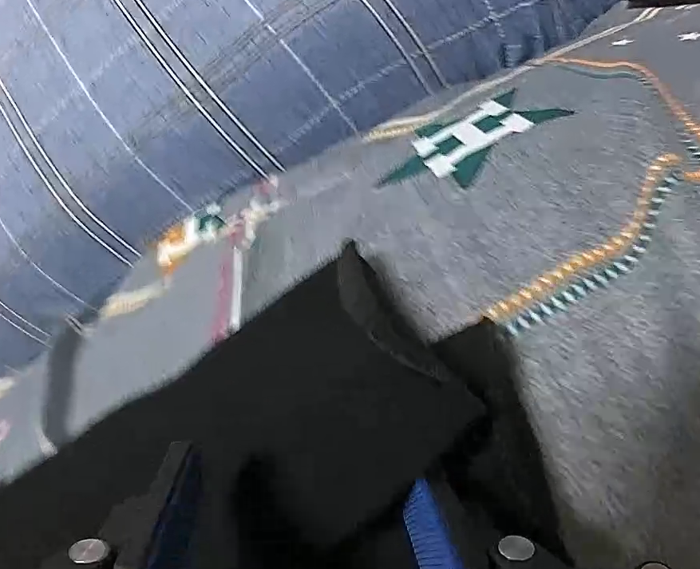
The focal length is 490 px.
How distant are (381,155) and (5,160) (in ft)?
1.223

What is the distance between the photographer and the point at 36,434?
0.268 metres

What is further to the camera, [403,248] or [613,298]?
[403,248]

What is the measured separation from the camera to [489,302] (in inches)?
6.15

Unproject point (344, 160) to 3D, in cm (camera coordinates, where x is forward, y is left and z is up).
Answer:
(32.3, 0.3, 8.3)

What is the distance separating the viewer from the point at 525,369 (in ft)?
0.430

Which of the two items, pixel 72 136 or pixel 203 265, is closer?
pixel 203 265

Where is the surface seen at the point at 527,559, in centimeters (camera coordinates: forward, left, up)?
(7.3, -3.3, -4.7)

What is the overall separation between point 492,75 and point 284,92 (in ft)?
0.546

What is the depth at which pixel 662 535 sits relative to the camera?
81 millimetres

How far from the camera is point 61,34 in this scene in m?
0.359

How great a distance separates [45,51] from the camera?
0.363 metres

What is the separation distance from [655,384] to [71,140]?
18.23 inches

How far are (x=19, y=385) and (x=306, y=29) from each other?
419mm

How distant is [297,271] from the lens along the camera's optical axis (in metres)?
0.237

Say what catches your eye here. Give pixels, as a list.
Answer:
- pants (329,403)

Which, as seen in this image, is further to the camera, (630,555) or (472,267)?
(472,267)

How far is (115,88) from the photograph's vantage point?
1.231 ft
